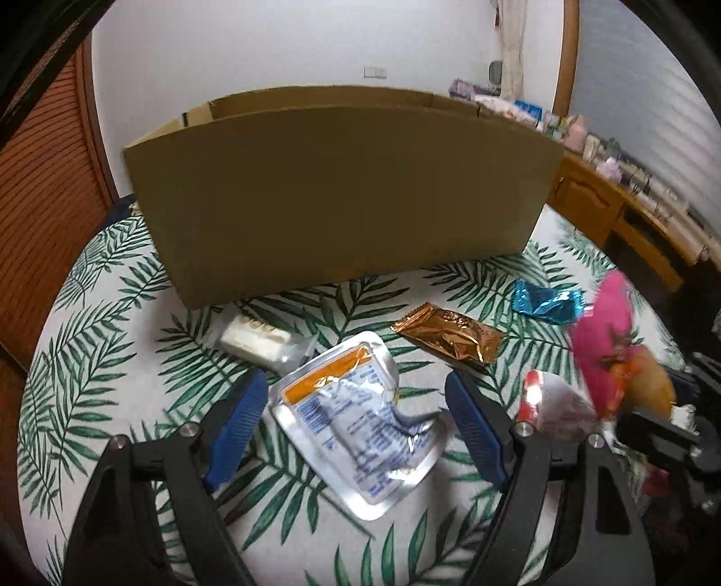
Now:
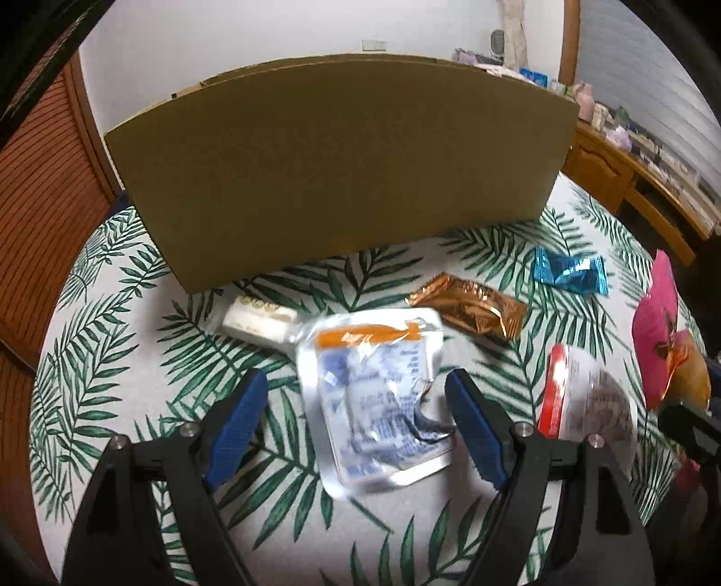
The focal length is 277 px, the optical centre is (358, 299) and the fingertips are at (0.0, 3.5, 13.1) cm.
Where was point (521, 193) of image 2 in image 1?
[504, 229]
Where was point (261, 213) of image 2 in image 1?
[263, 240]
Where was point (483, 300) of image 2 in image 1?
[463, 329]
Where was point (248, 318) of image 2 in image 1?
[245, 337]
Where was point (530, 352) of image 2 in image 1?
[506, 378]
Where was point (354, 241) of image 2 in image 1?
[346, 270]
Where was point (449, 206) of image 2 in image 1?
[435, 241]
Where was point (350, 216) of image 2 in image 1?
[344, 247]
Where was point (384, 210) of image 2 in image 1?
[375, 243]
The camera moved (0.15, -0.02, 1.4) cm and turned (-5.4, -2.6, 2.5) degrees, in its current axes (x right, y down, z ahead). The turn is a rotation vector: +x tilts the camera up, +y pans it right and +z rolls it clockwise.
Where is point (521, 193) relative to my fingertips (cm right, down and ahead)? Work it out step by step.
Same point in image 1: (504, 229)
Lens distortion: too large to triangulate
Depth: about 18.4 cm
Right of the camera: about 13.2 cm
Down from the camera: about -8.6 cm
From the fingertips = (right, down, depth) - fingertips = (13.2, -8.6, 18.4) - (0.0, 3.5, 13.1) = (13.2, -12.1, 5.3) cm
Would the fingertips close on that exact spot? no
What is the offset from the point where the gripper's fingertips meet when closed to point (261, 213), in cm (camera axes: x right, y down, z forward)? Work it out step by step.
Same point in image 1: (263, 240)
Lens distortion: too large to triangulate
Depth: about 13.9 cm
Right of the camera: about -5.3 cm
Down from the camera: about -4.6 cm
From the fingertips = (right, down, depth) - fingertips = (-5.3, -4.6, 13.9) - (0.0, 3.5, 13.1) = (-5.3, -8.1, 0.8) cm
Would the fingertips close on that exact spot? no
